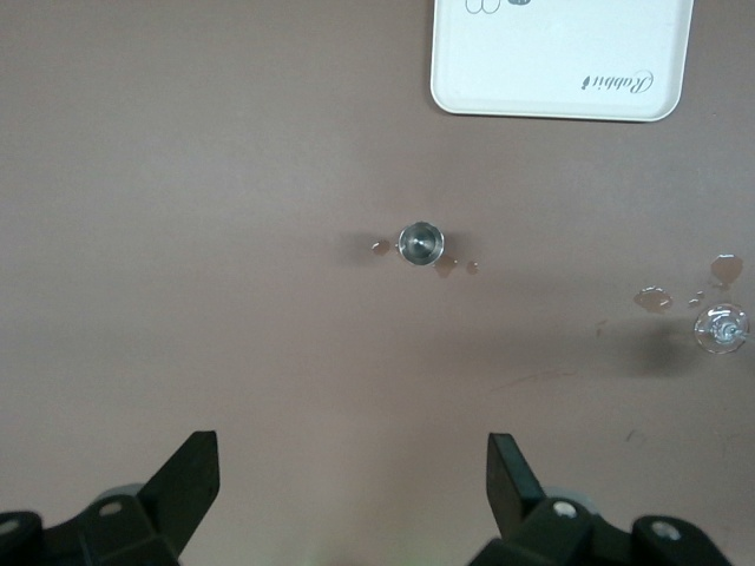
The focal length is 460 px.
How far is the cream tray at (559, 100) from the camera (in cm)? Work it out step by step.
Real size ≈ 31.2 cm
Edge pixels: (431, 61), (684, 61)
Size in the image = 684 − 431 = 253 px
Distance = focal length × real size ÷ size in the image = 460 × 31.2 ÷ 253 = 56.7 cm
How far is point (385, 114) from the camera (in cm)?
58.0
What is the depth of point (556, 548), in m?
0.091
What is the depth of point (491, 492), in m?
0.158
